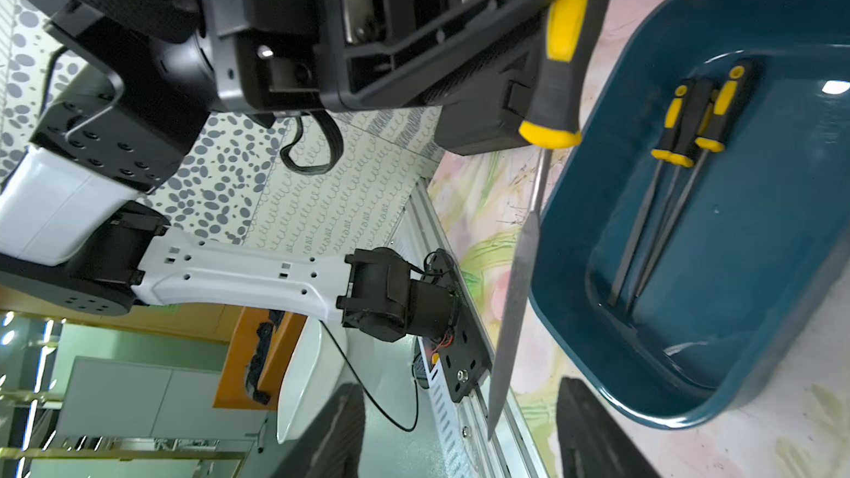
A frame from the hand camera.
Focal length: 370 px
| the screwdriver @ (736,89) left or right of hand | right |
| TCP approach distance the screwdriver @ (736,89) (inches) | 7.5 |
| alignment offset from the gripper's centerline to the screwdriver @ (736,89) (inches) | right: 7.4 and up: 1.3 |
